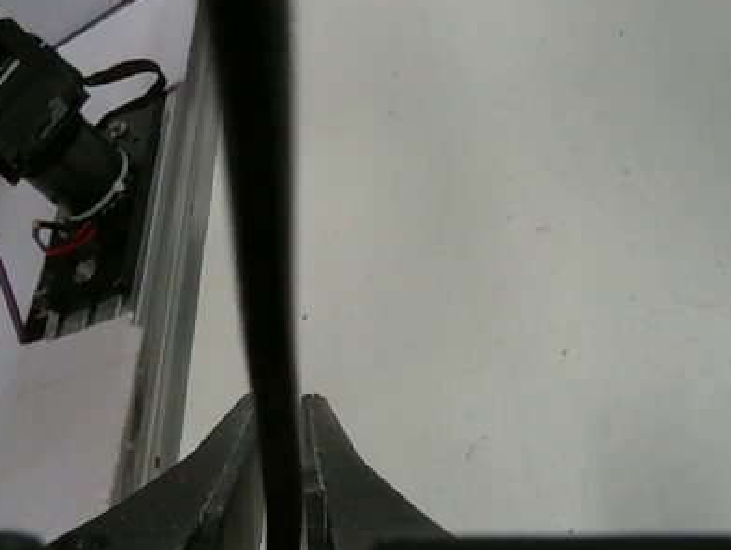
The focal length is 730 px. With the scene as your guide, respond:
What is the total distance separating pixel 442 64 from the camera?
45.2cm

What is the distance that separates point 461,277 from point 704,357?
4.48 inches

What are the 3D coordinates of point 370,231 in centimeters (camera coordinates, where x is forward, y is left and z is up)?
(39.9, -0.2, 2.3)

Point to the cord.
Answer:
(245, 153)

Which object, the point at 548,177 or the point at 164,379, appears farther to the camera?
the point at 164,379

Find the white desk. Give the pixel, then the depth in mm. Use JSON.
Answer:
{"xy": [611, 246], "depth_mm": 324}

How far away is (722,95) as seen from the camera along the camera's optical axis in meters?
0.343

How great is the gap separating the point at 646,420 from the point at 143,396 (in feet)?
0.893

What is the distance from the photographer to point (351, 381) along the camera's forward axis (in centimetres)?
34.6

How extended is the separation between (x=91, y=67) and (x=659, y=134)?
0.561 metres

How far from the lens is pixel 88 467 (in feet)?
1.300

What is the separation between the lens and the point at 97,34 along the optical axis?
29.60 inches

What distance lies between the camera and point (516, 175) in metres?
0.373

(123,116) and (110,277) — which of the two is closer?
(110,277)

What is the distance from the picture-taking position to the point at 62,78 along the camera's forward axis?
462 mm

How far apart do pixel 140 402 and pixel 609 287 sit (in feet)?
0.859

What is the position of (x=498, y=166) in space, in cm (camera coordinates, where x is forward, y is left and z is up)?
(38.3, -6.7, 5.5)

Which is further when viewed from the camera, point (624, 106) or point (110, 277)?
point (110, 277)

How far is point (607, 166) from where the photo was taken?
35.0 cm
